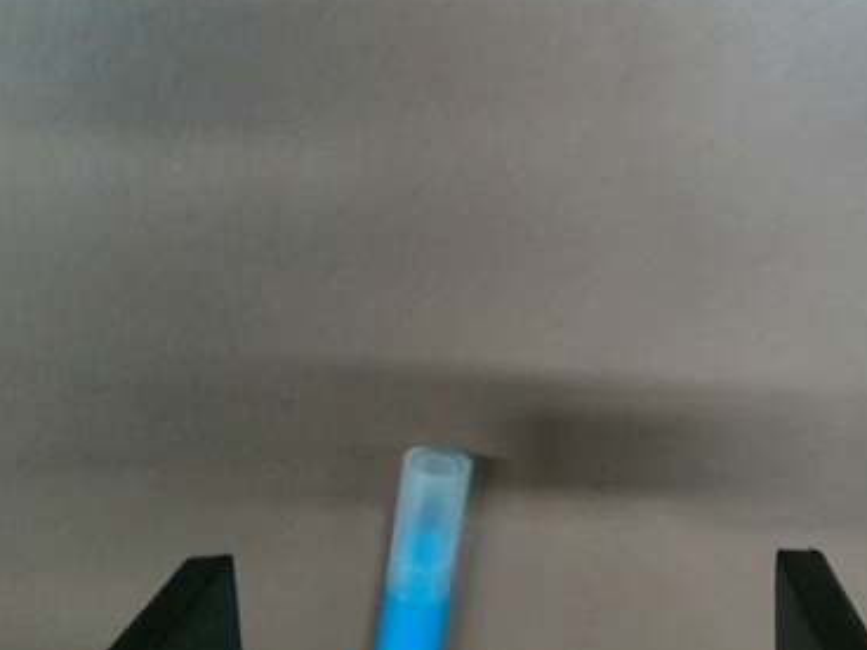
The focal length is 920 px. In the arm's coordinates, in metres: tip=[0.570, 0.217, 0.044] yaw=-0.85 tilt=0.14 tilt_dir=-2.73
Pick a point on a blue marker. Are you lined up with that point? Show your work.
Blue marker: pixel (434, 474)
Spot straight below the gripper: (527, 446)
Error right in the image ~ -0.022 m
Error up in the image ~ -0.005 m
Image right, in the arm's axes = (cos(yaw), sin(yaw)) = (cos(-0.85), sin(-0.85)) = (0.660, -0.751)
Image up, in the arm's axes = (-sin(yaw), cos(yaw)) = (0.751, 0.660)
Move = error right * image right + error up * image up = -0.022 * (0.660, -0.751) + (-0.005) * (0.751, 0.660) = (-0.018, 0.013) m
New position = tip + move = (0.570, 0.217) + (-0.018, 0.013) = (0.552, 0.230) m
Length of the move = sqrt((-0.018)**2 + 0.013**2) = 0.022 m
Lined up (within 0.02 m)? 0.022 >= 0.02, so no
